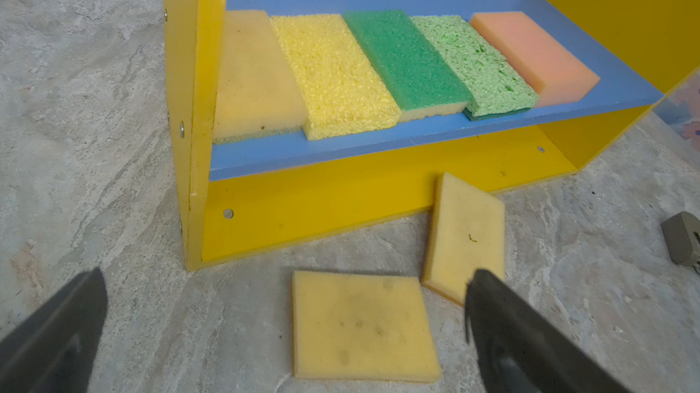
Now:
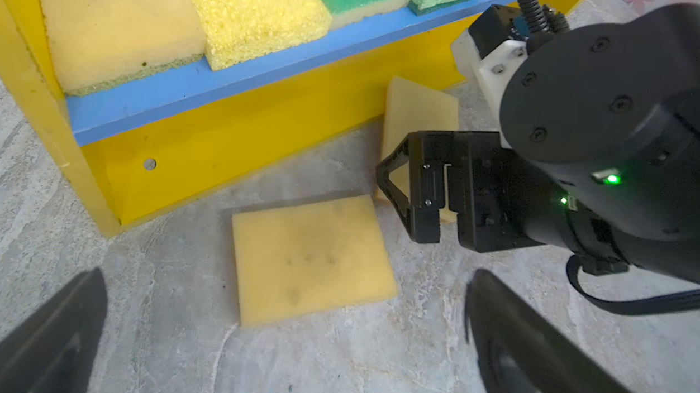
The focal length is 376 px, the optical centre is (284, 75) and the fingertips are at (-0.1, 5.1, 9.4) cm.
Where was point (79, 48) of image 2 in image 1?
[224, 110]
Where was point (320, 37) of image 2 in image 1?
[390, 126]
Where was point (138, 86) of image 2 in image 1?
[255, 143]
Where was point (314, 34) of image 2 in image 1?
[386, 123]
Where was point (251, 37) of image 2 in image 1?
[340, 119]
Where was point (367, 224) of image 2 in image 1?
[414, 304]
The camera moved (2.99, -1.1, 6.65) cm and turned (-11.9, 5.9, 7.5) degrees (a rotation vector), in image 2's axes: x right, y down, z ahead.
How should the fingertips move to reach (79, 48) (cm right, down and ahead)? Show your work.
In image 1: (224, 110)
Lens distortion: small
Without the rotation = (224, 110) rotated by (11.9, -5.9, -7.5) degrees = (184, 42)
Disparity in x = 184 - 79 = 105 px
Pixels from centre = 184 - 284 = -100 px
Depth = (focal length * move right - pixels from centre * move ahead) / disparity = (376 * 2.99 - (-100) * 6.65) / 105 = (1124.24 - (-665)) / 105 = 1789.24 / 105 = 17.0 cm
Right of the camera = (x - centre x) * depth / focal length = (79 - 284) * 17.0 / 376 = -9.3 cm
Down from the camera = (y - centre y) * depth / focal length = (48 - 75) * 17.0 / 376 = -1.2 cm
Offset = (right, down, depth) - fingertips = (-9.3, -1.2, 17.0) - (-0.1, 5.1, 9.4) = (-9.2, -6.3, 7.6) cm
Between the fingers? no
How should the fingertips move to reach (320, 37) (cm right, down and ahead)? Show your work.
In image 1: (390, 126)
Lens distortion: small
Without the rotation = (390, 126) rotated by (11.9, -5.9, -7.5) degrees = (349, 36)
Disparity in x = 349 - 320 = 29 px
Pixels from centre = 349 - 284 = 65 px
Depth = (focal length * move right - pixels from centre * move ahead) / disparity = (376 * 2.99 - 65 * 6.65) / 29 = (1124.24 - 432.25) / 29 = 691.99 / 29 = 23.9 cm
Right of the camera = (x - centre x) * depth / focal length = (320 - 284) * 23.9 / 376 = 2.3 cm
Down from the camera = (y - centre y) * depth / focal length = (37 - 75) * 23.9 / 376 = -2.4 cm
Offset = (right, down, depth) - fingertips = (2.3, -2.4, 23.9) - (-0.1, 5.1, 9.4) = (2.4, -7.5, 14.5) cm
Between the fingers? no
